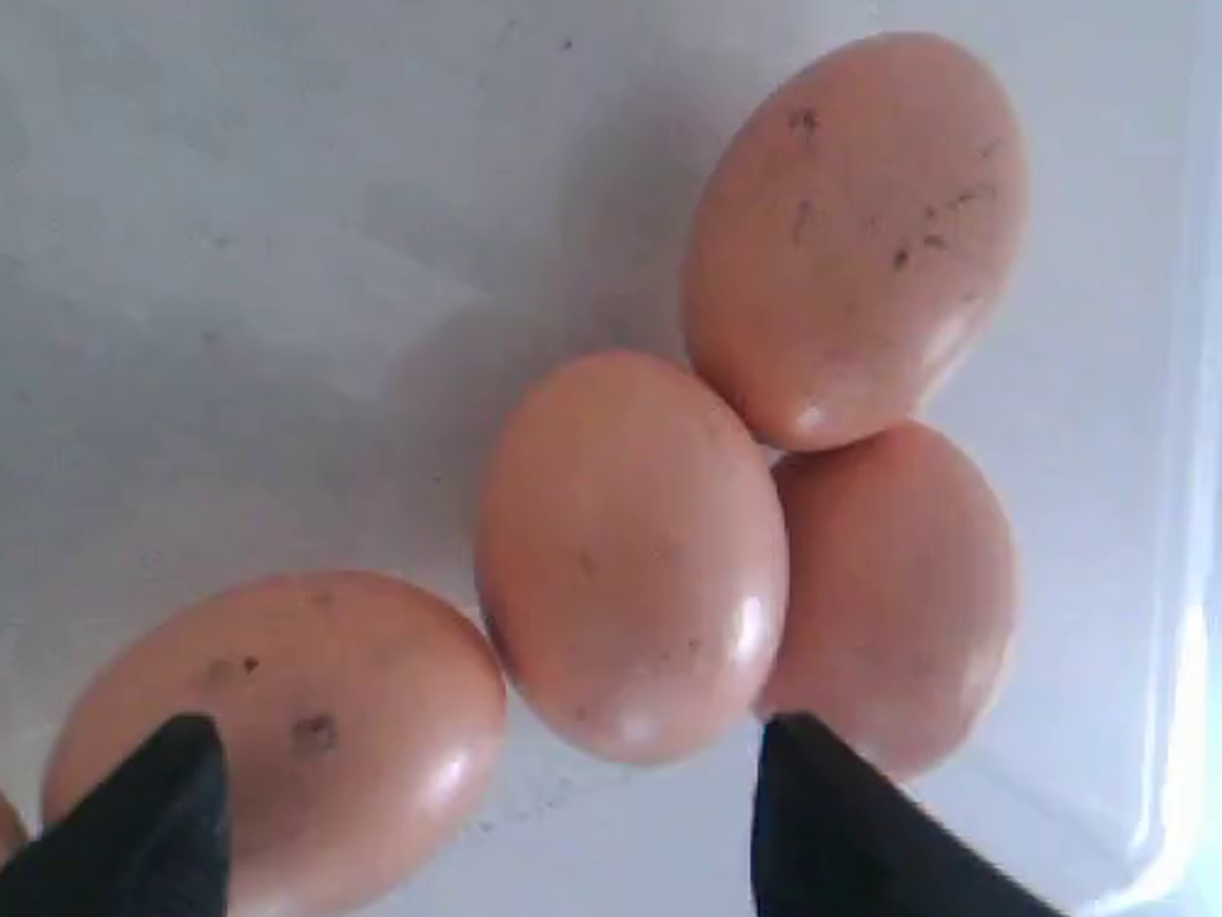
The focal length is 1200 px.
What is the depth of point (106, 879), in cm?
8.5
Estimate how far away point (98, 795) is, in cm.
9.7
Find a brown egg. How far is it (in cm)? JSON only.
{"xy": [863, 211], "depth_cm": 15.0}
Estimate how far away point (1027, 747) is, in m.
0.252
